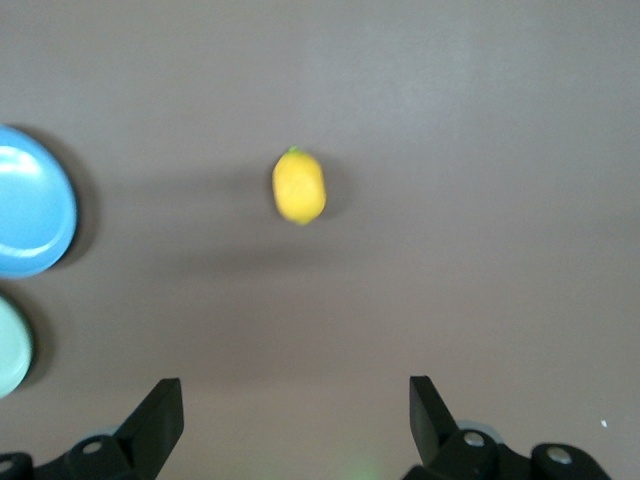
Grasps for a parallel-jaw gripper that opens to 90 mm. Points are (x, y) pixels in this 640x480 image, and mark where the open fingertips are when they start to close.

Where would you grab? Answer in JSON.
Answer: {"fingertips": [[267, 188], [332, 181]]}

